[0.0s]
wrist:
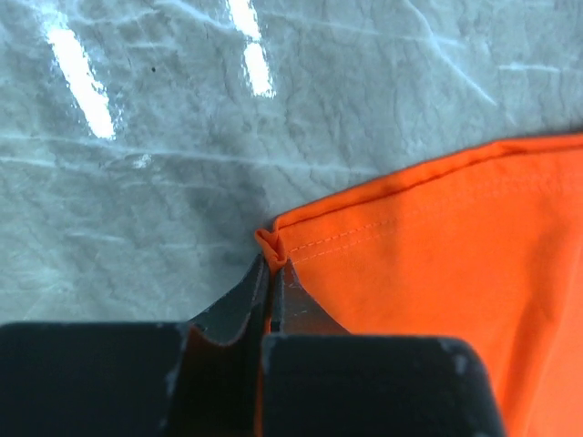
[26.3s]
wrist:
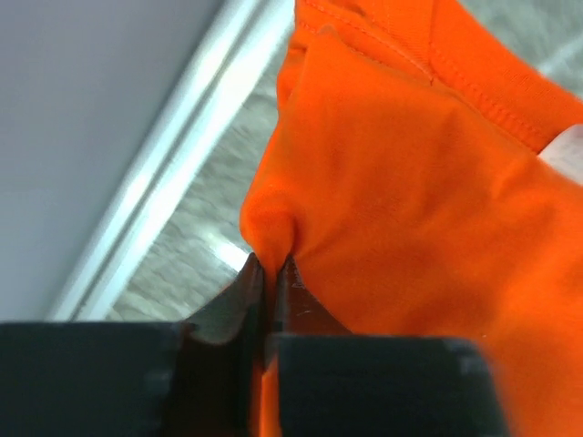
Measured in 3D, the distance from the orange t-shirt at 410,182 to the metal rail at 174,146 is 12 centimetres.
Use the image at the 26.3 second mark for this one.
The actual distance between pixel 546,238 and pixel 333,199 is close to 9 centimetres.
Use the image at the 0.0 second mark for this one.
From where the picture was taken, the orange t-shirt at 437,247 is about 17 centimetres away.
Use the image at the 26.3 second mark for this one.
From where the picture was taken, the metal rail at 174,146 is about 18 centimetres away.
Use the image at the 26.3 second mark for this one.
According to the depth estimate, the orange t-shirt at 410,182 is 15 centimetres from the camera.
